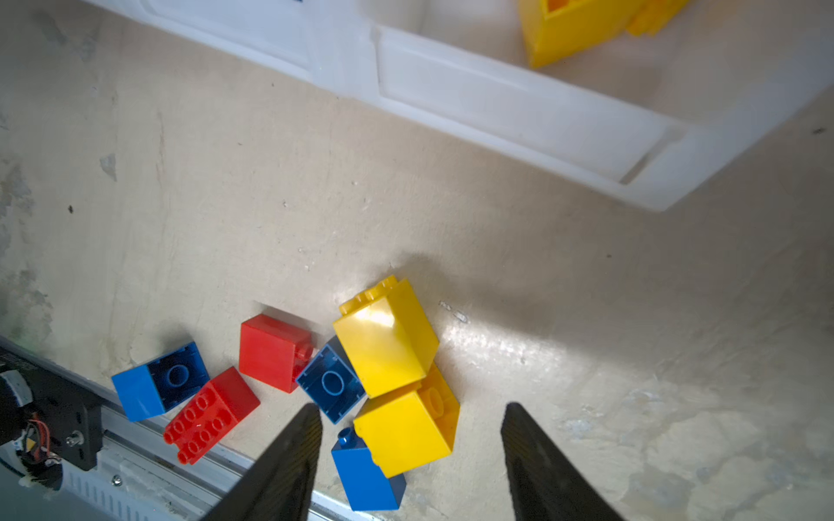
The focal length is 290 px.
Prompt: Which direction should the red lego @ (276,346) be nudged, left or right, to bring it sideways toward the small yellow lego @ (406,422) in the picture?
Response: right

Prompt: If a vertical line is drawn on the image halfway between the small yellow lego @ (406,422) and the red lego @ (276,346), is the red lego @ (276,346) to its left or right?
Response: left

